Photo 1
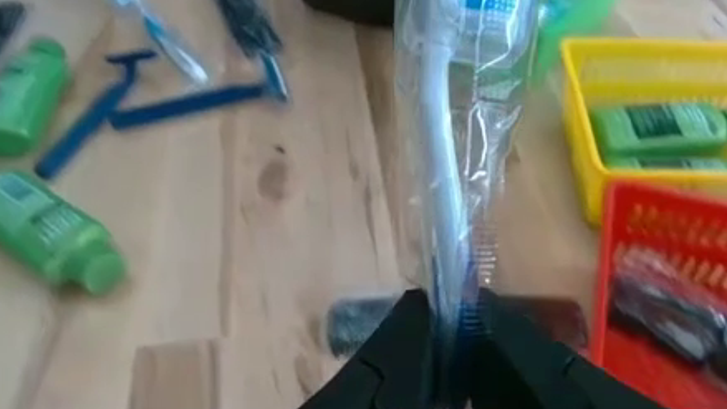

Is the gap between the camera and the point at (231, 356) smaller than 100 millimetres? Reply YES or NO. NO
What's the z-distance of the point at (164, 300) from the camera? The depth is 278 millimetres.
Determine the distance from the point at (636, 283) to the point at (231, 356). 198 millimetres
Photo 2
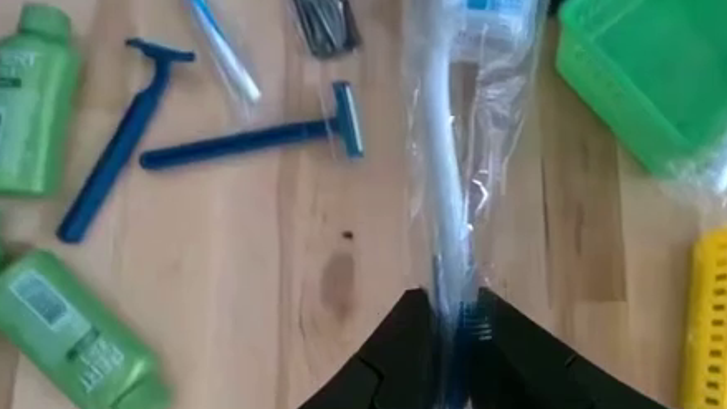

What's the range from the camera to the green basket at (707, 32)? 300 millimetres or so.
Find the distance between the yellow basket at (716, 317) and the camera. Roughly 232 millimetres from the viewpoint.
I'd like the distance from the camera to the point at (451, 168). The depth is 98 millimetres.
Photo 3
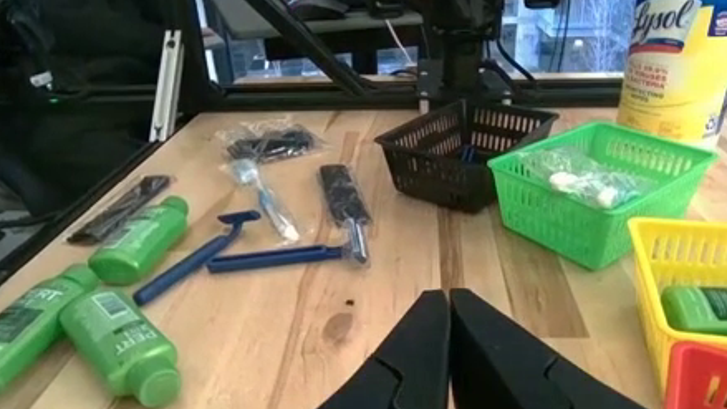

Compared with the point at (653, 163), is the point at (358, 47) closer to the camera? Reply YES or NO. NO
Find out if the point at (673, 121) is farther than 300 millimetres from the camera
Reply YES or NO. YES
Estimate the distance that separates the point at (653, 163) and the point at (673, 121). Roughly 124 millimetres in a straight line.
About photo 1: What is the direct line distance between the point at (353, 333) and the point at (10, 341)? ~164 millimetres
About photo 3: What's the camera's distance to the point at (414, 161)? Close to 462 millimetres.
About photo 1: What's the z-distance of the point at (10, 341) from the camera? It's roughly 267 millimetres from the lens.
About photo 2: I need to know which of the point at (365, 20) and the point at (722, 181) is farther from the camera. The point at (365, 20) is the more distant one.
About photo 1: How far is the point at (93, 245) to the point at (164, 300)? Roughly 44 millimetres in a straight line.
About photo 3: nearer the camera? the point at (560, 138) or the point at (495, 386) The point at (495, 386) is the nearer one.
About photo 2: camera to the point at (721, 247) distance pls 240 millimetres.
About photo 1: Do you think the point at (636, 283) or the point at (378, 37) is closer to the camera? The nearer one is the point at (636, 283).
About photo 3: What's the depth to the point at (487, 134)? I'd say 568 millimetres.
